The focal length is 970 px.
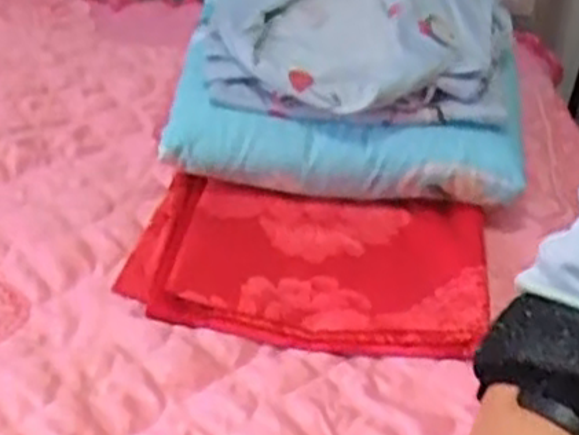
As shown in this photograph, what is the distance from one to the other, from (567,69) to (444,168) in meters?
0.615

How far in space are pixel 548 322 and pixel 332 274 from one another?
1.658 feet

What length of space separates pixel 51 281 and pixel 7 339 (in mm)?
82

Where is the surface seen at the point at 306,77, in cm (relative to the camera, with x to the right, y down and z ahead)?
(1.6, -12.9, 89.9)

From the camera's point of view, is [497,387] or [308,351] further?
[308,351]

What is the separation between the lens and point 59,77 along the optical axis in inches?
45.44

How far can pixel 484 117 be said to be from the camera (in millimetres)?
899

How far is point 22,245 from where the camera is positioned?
90.4cm

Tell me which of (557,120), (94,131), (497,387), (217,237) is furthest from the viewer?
(557,120)

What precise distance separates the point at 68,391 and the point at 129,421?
57 mm

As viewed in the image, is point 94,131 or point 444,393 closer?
point 444,393

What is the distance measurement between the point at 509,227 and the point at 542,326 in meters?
0.600

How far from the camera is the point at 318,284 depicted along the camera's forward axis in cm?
85.7

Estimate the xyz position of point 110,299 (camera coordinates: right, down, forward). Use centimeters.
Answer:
(-15.4, 7.1, 85.0)

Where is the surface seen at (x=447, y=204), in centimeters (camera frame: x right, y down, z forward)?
(15.5, -1.3, 94.3)

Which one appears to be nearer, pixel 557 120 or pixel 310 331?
pixel 310 331

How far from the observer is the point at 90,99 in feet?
3.697

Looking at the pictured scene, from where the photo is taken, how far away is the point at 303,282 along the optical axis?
863mm

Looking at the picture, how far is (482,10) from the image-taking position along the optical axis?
0.961 m

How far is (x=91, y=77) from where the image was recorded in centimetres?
115.3

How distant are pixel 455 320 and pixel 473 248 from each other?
12.0 cm

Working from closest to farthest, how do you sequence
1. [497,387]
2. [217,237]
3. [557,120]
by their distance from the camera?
[497,387] < [217,237] < [557,120]

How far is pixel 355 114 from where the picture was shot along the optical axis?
89.8cm
